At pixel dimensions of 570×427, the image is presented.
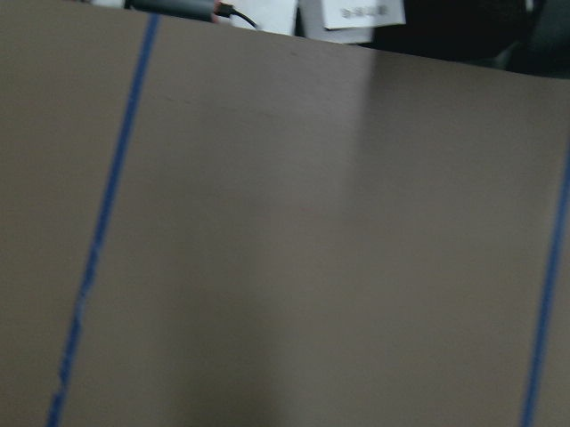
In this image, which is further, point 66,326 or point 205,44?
point 205,44

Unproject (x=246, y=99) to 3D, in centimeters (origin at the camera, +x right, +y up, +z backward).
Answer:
(-3.6, 10.3, -37.6)

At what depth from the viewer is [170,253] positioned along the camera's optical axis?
1.187 feet

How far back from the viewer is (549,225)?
0.368 meters

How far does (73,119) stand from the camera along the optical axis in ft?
1.220

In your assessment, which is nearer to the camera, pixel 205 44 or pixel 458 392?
pixel 458 392

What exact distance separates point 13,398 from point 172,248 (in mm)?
183

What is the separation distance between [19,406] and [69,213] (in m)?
0.169

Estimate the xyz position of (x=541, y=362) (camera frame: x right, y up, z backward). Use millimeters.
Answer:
(222, -131, -357)

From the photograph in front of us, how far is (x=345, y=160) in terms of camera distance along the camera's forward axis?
371 millimetres

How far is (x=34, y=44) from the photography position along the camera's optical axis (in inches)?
14.89

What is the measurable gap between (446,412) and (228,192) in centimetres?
26.8

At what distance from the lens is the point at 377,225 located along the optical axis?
36.6 centimetres

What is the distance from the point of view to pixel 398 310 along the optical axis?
0.360 metres

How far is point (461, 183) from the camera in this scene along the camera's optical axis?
1.215 feet

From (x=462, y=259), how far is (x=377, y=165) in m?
0.112

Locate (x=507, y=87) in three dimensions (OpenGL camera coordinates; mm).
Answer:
(204, 115, -379)

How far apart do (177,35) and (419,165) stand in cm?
25.2

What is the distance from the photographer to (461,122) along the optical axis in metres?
0.375

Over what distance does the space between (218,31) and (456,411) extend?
1.310ft
